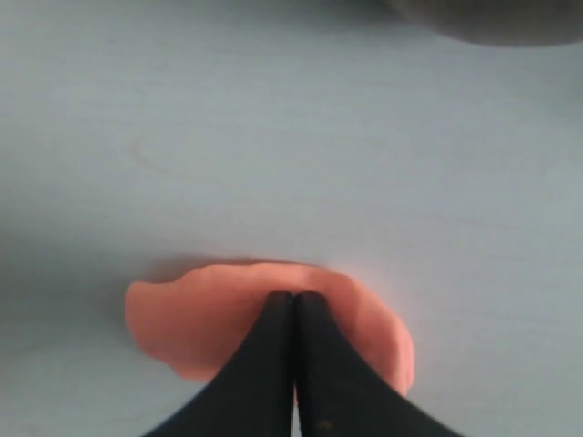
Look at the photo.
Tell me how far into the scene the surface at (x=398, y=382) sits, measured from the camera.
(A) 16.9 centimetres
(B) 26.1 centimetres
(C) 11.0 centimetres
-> C
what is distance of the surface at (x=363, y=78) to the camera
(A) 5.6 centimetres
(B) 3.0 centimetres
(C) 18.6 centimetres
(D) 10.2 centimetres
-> D
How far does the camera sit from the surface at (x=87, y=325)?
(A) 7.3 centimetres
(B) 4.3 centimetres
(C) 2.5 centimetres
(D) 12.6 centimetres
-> D
